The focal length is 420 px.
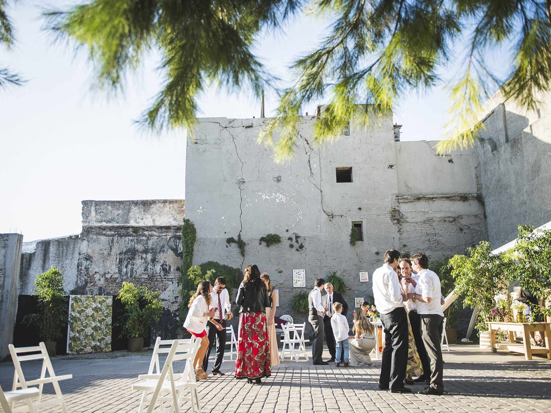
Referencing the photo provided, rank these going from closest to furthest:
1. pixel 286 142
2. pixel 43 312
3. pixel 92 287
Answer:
1. pixel 286 142
2. pixel 43 312
3. pixel 92 287

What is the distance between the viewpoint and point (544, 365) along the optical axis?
264 inches

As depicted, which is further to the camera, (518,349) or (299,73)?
(518,349)

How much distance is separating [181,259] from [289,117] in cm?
1180

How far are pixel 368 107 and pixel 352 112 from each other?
5.2 inches

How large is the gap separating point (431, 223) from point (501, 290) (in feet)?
18.8

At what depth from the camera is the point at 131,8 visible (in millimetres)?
2035

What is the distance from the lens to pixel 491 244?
1370cm

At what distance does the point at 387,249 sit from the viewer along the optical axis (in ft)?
45.4

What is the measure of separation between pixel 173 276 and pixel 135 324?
2.67 meters

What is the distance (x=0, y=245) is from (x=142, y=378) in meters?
9.07

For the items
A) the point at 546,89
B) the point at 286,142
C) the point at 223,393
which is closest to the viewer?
the point at 546,89

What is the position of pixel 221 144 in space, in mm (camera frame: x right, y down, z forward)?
(-1928, -2216, 14822)

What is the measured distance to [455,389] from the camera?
5.03 meters

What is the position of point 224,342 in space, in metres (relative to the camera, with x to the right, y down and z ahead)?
(-0.86, 2.29, 7.01)

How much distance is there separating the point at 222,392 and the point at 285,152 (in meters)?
3.41

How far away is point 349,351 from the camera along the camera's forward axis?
7.77 metres

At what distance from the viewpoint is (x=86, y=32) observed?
2041 mm

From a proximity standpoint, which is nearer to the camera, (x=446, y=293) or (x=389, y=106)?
(x=389, y=106)

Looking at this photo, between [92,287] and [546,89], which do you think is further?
[92,287]

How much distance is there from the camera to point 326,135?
3.28 meters

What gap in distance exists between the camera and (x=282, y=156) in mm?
3353

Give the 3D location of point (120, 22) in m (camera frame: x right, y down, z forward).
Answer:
(-0.76, -0.90, 2.03)
